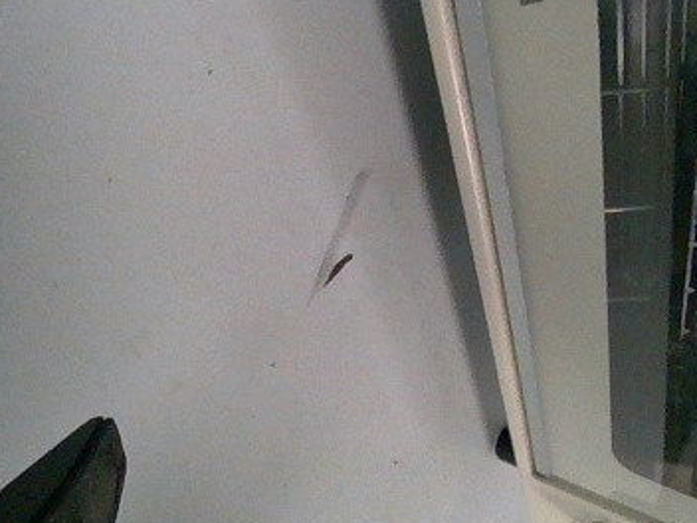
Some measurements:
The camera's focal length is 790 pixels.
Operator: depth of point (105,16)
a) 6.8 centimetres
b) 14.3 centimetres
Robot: b) 14.3 centimetres
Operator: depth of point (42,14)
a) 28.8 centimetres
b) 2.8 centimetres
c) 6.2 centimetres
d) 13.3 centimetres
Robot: d) 13.3 centimetres
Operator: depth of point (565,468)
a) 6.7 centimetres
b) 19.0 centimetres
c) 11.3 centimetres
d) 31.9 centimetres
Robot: d) 31.9 centimetres
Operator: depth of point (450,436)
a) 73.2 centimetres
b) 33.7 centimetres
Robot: b) 33.7 centimetres
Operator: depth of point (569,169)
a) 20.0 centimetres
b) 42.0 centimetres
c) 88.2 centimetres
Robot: a) 20.0 centimetres
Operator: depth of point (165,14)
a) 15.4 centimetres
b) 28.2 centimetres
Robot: a) 15.4 centimetres
